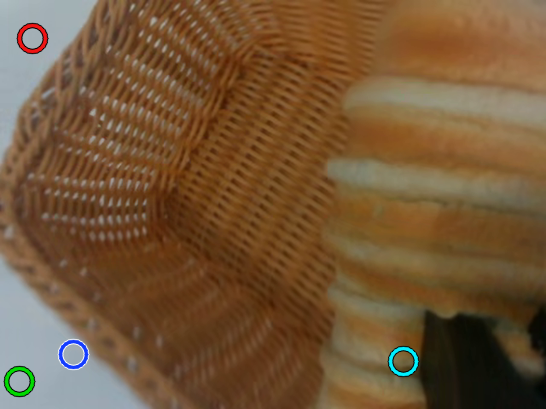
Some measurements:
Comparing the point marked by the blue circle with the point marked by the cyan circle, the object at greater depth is the point marked by the blue circle.
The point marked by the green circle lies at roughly 335 mm from the camera.
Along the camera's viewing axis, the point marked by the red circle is 376 mm out.
